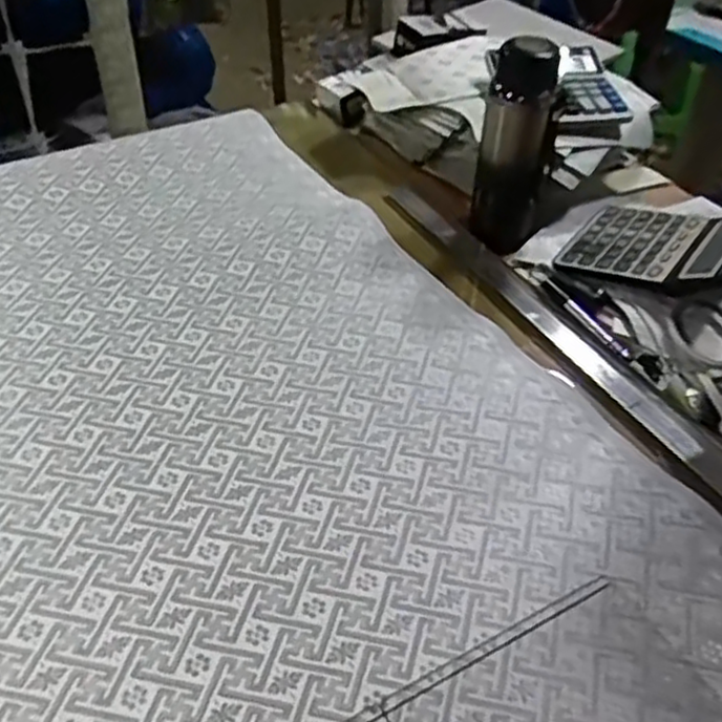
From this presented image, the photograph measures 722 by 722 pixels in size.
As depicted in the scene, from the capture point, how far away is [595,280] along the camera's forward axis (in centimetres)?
88.7

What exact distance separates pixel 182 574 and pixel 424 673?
7.89 inches

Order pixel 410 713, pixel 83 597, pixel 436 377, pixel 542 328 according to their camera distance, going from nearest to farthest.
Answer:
1. pixel 410 713
2. pixel 83 597
3. pixel 436 377
4. pixel 542 328

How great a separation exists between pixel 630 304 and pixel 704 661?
410mm

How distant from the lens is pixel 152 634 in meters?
0.56

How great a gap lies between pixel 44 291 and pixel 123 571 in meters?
0.39

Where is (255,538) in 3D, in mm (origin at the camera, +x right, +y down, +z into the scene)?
(-86, 145, 620)

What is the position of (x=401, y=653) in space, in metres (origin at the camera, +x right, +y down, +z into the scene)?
(0.029, 0.212, 0.552)

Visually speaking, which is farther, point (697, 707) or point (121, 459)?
point (121, 459)

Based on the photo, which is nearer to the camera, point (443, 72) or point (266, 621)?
point (266, 621)

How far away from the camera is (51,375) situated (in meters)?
0.75

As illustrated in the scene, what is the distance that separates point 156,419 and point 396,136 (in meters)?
0.60

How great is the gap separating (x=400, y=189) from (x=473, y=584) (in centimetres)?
61.1

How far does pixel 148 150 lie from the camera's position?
106.4 centimetres

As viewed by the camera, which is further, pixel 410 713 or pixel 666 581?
pixel 666 581

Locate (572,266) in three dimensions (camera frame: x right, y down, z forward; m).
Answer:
(0.253, -0.113, 0.907)

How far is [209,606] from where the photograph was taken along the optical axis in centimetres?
57.5

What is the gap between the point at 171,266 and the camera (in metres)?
0.88

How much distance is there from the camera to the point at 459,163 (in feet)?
3.31

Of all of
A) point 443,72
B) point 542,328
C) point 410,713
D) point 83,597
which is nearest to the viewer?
point 410,713

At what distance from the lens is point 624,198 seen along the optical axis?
3.613 ft

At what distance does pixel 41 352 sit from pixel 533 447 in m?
0.50

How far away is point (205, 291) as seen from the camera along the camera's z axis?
33.54 inches
